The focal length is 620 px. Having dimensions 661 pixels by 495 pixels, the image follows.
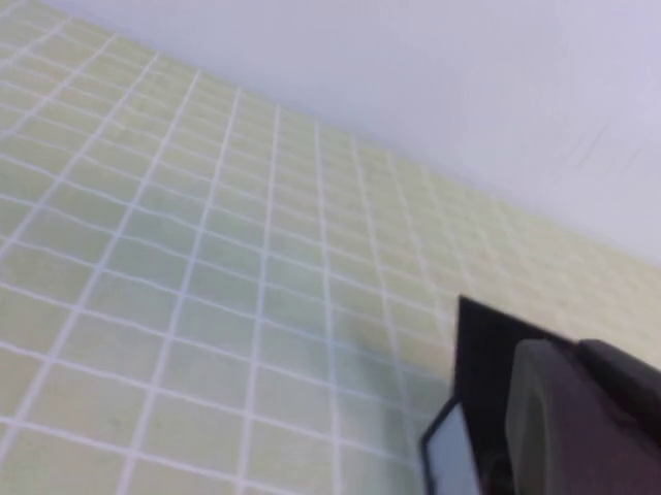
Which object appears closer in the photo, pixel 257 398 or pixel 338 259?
pixel 257 398

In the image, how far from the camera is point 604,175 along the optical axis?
31.08 inches

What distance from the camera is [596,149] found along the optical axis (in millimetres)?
771

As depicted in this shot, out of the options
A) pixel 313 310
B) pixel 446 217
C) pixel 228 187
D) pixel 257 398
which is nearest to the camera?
pixel 257 398

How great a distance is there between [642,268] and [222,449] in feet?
2.22

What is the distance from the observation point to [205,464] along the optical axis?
28.4 centimetres

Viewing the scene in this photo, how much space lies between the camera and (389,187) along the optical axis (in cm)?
67.6

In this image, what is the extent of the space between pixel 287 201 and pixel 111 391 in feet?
0.91

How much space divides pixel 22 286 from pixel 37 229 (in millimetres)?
55

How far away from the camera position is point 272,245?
469 mm

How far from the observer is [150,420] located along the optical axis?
292 mm

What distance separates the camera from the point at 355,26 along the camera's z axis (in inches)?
27.57

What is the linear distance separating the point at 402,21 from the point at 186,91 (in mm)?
250

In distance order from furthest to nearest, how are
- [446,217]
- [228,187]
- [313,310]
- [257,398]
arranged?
1. [446,217]
2. [228,187]
3. [313,310]
4. [257,398]

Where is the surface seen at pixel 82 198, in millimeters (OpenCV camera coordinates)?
(-163, -38, 419)

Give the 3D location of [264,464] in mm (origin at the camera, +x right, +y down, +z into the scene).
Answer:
(-29, 100, 298)

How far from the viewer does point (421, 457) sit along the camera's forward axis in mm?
347

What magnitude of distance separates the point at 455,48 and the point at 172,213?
42.0cm

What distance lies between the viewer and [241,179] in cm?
54.0

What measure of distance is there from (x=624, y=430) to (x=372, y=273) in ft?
1.36

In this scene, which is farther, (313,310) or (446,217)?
(446,217)

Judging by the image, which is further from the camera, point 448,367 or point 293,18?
point 293,18

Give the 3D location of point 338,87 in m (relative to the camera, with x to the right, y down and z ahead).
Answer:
(0.014, -0.200, 0.739)
